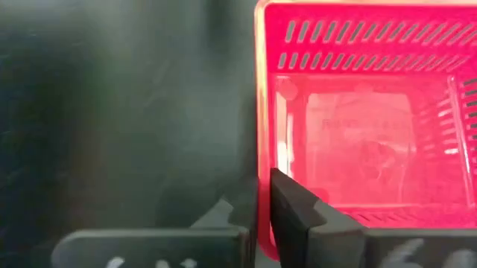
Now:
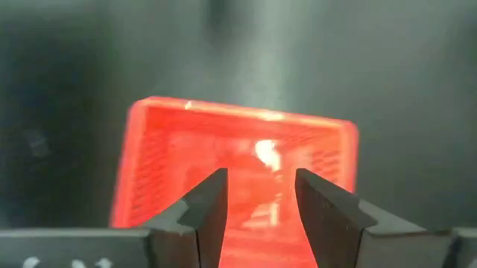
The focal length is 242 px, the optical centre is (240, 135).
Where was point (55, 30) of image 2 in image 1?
out of view
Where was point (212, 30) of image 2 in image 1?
[196, 45]
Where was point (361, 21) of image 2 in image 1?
hidden
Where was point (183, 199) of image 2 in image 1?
on the gripper
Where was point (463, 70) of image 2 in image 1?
out of view
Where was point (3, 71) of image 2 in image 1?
out of view
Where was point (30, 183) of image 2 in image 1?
out of view
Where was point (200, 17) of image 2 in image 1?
[181, 27]
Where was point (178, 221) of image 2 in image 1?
on the gripper
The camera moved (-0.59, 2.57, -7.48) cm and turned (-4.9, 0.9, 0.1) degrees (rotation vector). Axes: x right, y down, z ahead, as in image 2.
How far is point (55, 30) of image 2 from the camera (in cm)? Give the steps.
Match in image 1: out of view, so can't triangulate
Depth by eye ≈ 23.7 cm
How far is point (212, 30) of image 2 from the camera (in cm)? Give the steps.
Match in image 1: (196, 45)
Lens distortion: small
With the camera's turn undone = (196, 45) rotated by (4.9, -0.9, -0.1) degrees = (190, 20)
Shift in x = 190 - 212 = -22 px
Pixels from centre = 190 - 240 = -50 px
Depth = (focal length * move right - pixels from centre * move ahead) / shift = (242 * (-0.59) - (-50) * (-7.48)) / (-22) = (-142.78 - 374) / (-22) = -516.78 / (-22) = 23.5 cm
